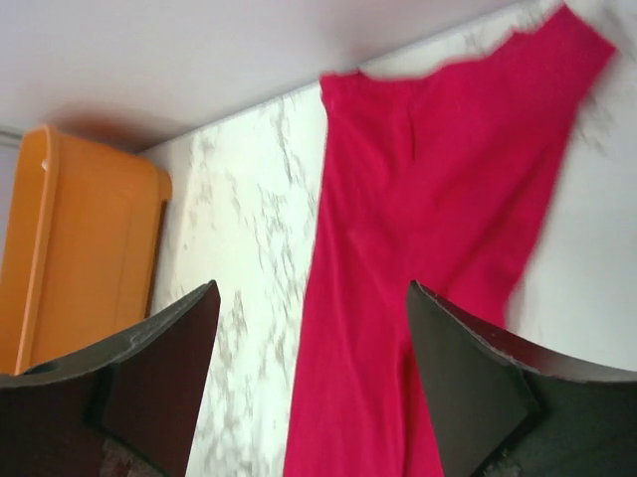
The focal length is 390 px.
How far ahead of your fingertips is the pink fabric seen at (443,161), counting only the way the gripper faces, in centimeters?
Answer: 13.7
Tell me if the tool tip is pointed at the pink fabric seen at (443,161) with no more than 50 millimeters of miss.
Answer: Nope.
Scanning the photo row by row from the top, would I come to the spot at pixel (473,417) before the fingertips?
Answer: Nope.
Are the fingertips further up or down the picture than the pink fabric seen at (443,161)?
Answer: Down.
